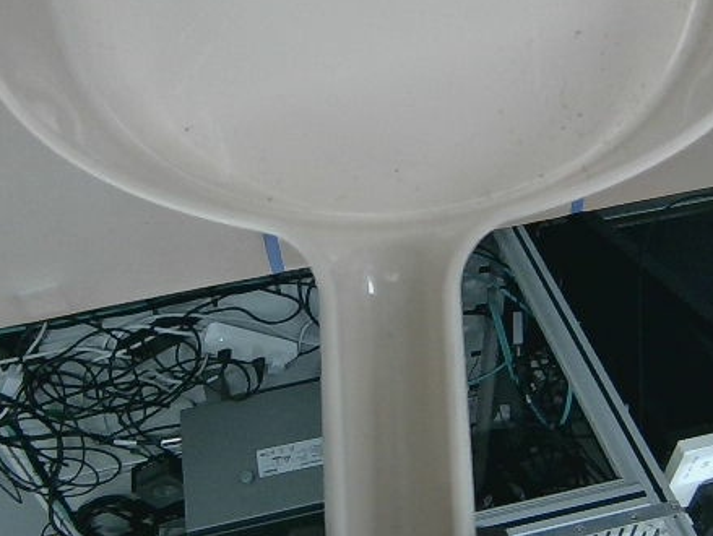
Operator: How far is the surface at (613, 8) from where the picture was taken? Tell me briefly.
Robot: Depth: 8.7 inches.
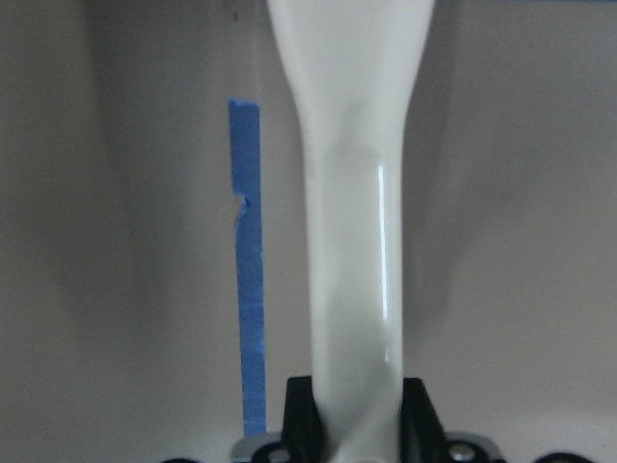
Operator: How far is the surface at (51, 7) from where the picture was taken? Tell me briefly.
Robot: Depth: 6.0 inches.
